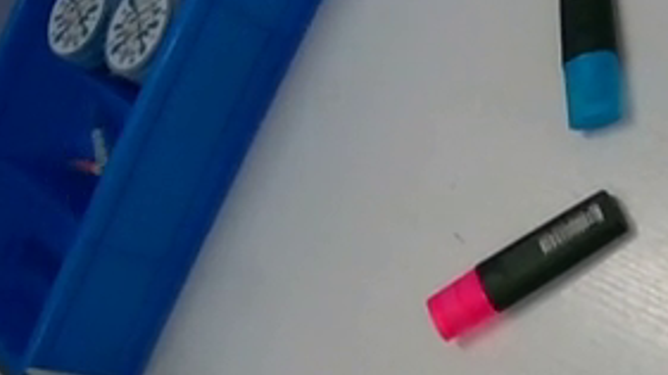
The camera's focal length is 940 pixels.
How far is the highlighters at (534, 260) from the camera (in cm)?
44.9
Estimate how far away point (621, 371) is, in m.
0.414
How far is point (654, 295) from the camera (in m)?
0.412
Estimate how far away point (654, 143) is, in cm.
42.7
